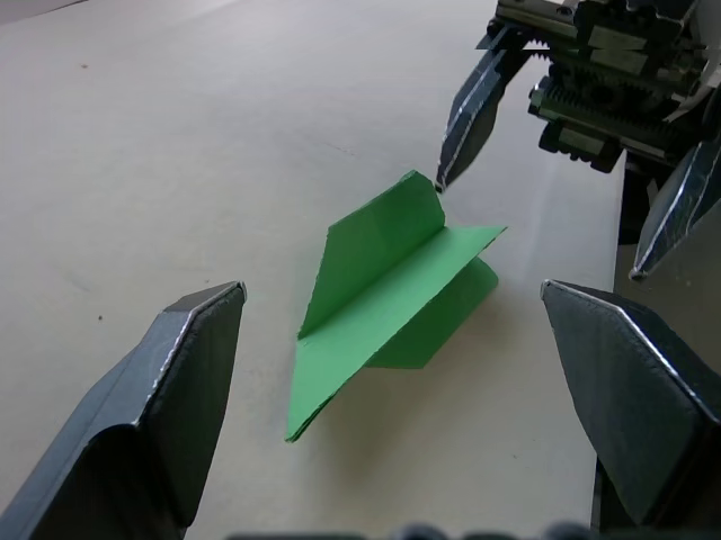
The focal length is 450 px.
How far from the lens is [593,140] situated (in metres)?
0.190

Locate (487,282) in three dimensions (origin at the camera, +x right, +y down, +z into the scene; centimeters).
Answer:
(6.5, 0.7, 22.8)

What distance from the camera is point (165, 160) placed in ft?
0.768

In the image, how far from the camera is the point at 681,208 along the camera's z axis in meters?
0.146

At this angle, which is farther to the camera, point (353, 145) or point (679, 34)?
point (353, 145)

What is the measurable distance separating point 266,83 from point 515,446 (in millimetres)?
263

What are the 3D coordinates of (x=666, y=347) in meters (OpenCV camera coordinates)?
(0.047, 0.012, 0.067)

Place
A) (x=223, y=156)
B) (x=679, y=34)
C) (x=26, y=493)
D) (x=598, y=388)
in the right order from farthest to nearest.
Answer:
1. (x=223, y=156)
2. (x=679, y=34)
3. (x=598, y=388)
4. (x=26, y=493)

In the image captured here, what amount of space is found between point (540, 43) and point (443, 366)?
0.467 ft

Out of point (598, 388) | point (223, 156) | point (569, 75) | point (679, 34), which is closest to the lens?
point (598, 388)

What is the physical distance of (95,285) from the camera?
0.594 ft

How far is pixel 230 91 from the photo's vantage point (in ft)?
0.932

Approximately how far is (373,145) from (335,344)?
152 mm

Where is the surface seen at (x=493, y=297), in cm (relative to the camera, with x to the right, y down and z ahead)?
(6.7, 1.5, 22.5)

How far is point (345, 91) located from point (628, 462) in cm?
29.2

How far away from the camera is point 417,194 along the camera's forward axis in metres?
0.215

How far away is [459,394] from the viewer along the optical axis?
0.616 feet

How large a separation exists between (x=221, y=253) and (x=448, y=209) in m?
0.130

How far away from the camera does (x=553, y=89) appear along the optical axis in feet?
0.626

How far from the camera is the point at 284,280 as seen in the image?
0.203m

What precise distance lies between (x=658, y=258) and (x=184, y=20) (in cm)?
34.4

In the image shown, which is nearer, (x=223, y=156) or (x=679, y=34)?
(x=679, y=34)

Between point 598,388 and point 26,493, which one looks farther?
point 598,388
